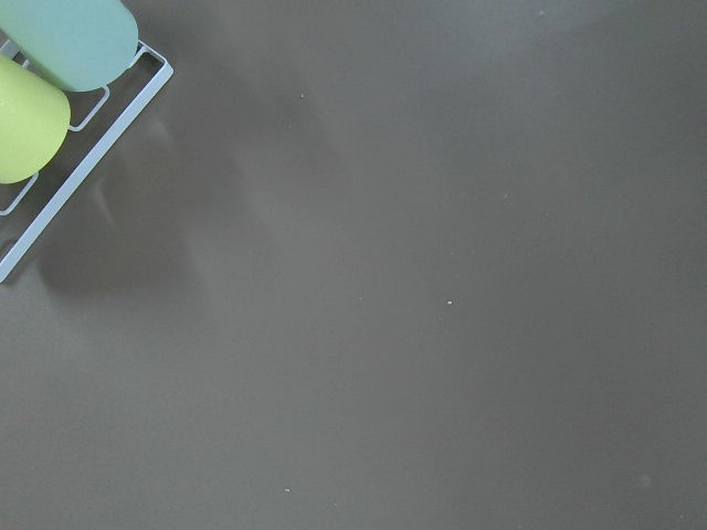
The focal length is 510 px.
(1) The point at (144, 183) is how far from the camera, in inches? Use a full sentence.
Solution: In camera coordinates, the point at (144, 183) has a depth of 16.3 inches.
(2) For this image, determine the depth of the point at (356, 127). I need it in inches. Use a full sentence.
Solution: From the viewpoint of this photo, the point at (356, 127) is 16.4 inches away.
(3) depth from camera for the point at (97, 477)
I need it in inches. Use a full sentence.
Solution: Looking through the camera, the point at (97, 477) is about 14.8 inches away.
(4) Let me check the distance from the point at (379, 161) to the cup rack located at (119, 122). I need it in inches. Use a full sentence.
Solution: The estimated distance from the cup rack located at (119, 122) to the point at (379, 161) is 8.3 inches.
